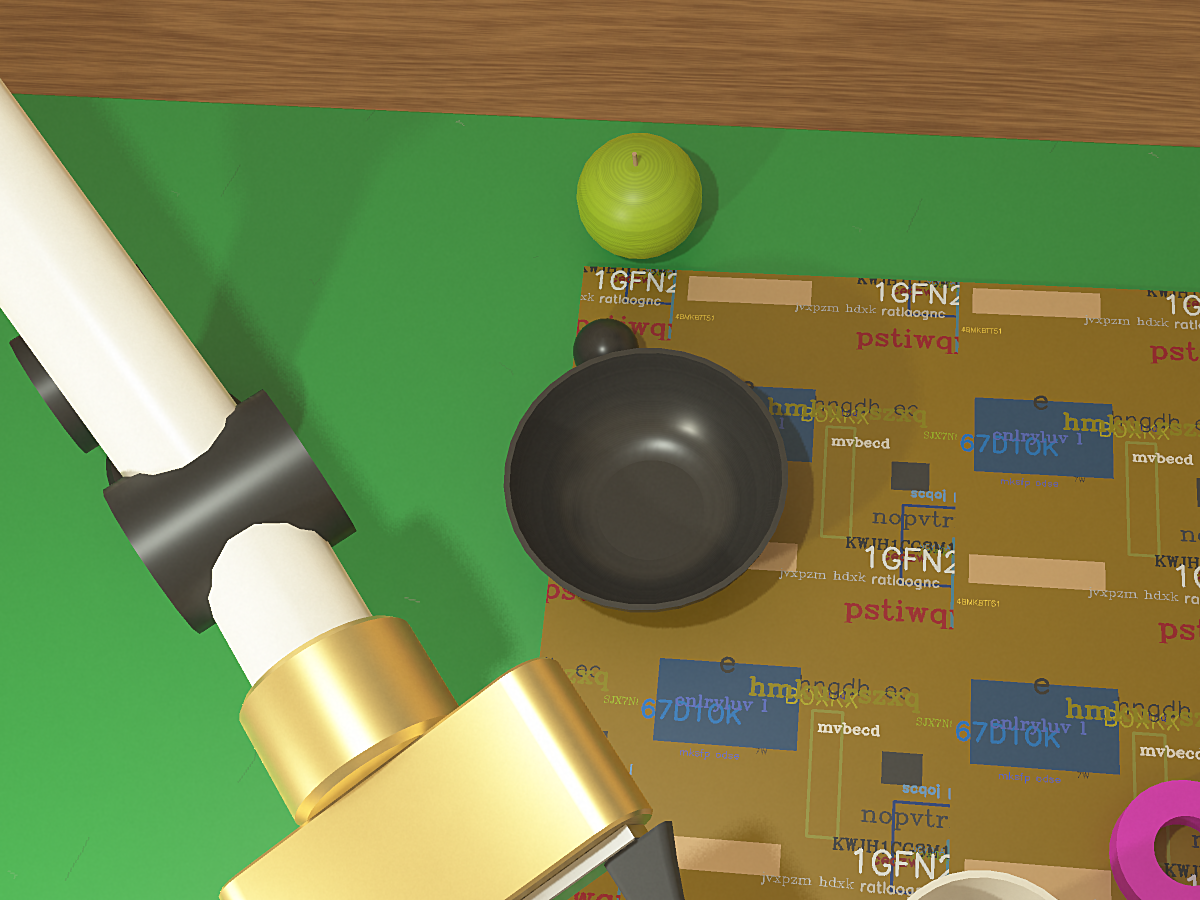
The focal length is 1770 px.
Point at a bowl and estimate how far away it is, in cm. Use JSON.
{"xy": [646, 479], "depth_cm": 92.4}
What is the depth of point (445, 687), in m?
0.61
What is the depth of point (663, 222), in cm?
93.6
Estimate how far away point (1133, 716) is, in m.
0.86
